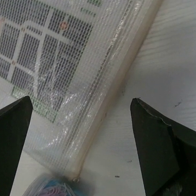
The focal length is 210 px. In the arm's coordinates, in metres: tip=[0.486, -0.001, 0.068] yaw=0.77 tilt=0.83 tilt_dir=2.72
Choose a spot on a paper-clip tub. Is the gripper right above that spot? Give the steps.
Paper-clip tub: pixel (60, 192)
Where the gripper would land: (104, 91)
Error right in the image ~ -0.030 m
Error up in the image ~ -0.093 m
Image right, in the arm's axes = (cos(yaw), sin(yaw)) = (cos(0.77), sin(0.77)) = (0.718, 0.696)
Image up, in the arm's axes = (-sin(yaw), cos(yaw)) = (-0.696, 0.718)
Move = error right * image right + error up * image up = -0.030 * (0.718, 0.696) + (-0.093) * (-0.696, 0.718) = (0.043, -0.088) m
Goal = tip + move = (0.486, -0.001) + (0.043, -0.088) = (0.529, -0.089) m
Distance to move = sqrt(0.043**2 + (-0.088)**2) = 0.098 m
Lined up (within 0.02 m)? 0.098 >= 0.02, so no
